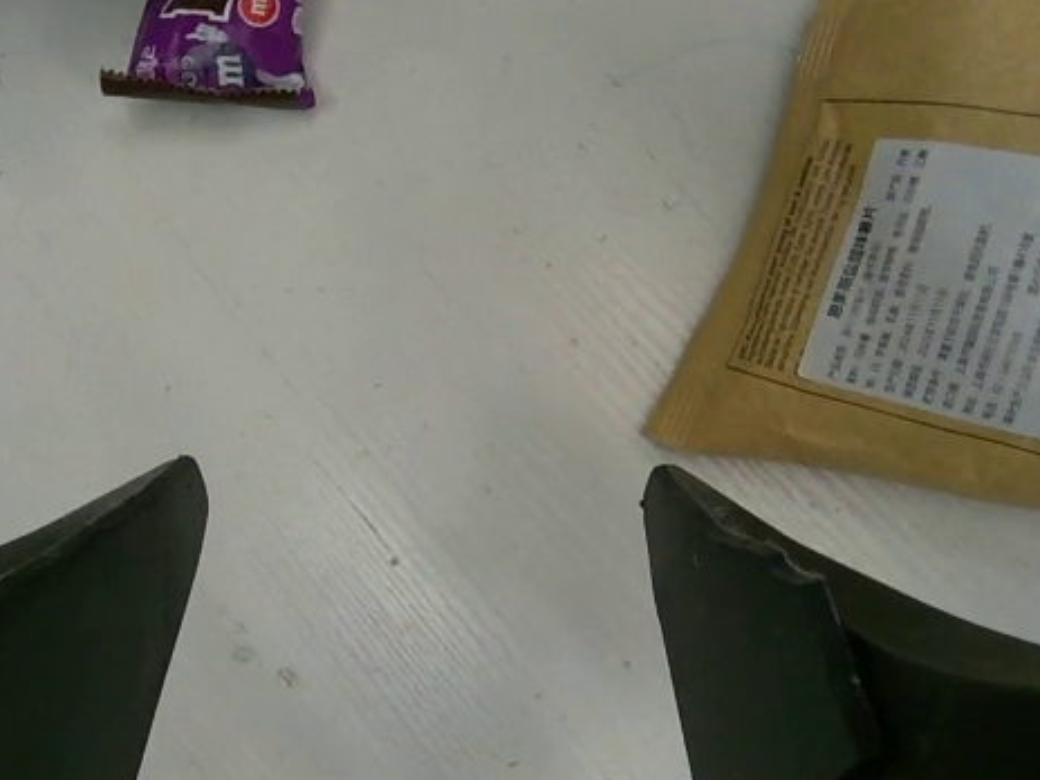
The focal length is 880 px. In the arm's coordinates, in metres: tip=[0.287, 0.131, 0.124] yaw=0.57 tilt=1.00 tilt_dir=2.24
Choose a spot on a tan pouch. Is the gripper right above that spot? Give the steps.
Tan pouch: at (998, 263)
Going straight down, the gripper lands at: (496, 485)
Gap right in the picture ~ 0.117 m
Gap up in the picture ~ 0.050 m
Picture right, in the arm's axes = (cos(yaw), sin(yaw)) = (cos(0.57), sin(0.57)) = (0.842, 0.540)
Picture up, in the arm's axes = (-sin(yaw), cos(yaw)) = (-0.540, 0.842)
Move = gap right * picture right + gap up * picture up = 0.117 * (0.842, 0.540) + 0.050 * (-0.540, 0.842) = (0.072, 0.105) m
New position = tip + move = (0.287, 0.131) + (0.072, 0.105) = (0.359, 0.236) m
Length of the move = sqrt(0.072**2 + 0.105**2) = 0.127 m
Lined up (within 0.02 m)? 0.127 >= 0.02, so no
